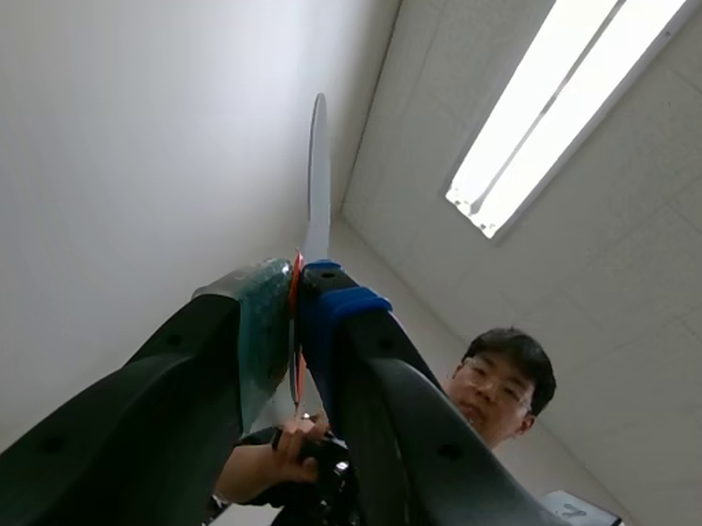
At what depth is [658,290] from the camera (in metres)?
1.470

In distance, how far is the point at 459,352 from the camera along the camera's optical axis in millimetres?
2391

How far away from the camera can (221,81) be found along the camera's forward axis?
1.398 m

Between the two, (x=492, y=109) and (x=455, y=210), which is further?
(x=455, y=210)

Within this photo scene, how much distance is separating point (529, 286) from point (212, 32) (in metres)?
1.286

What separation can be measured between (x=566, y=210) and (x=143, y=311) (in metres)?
1.538

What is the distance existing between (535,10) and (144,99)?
3.156ft

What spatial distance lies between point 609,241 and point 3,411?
2.080 metres

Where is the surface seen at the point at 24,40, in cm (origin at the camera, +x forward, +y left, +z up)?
(98.1, 60.6, 41.3)

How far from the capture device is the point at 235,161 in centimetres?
170.6

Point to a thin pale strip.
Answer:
(318, 166)

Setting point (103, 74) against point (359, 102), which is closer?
point (103, 74)

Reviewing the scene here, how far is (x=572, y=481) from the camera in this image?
2.145 metres

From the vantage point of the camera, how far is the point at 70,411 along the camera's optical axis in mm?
68

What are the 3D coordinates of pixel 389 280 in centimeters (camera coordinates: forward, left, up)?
(251.5, -17.9, -8.3)

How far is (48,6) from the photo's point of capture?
38.00 inches

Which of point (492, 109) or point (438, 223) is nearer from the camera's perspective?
point (492, 109)

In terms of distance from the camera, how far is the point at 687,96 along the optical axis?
1.152 m
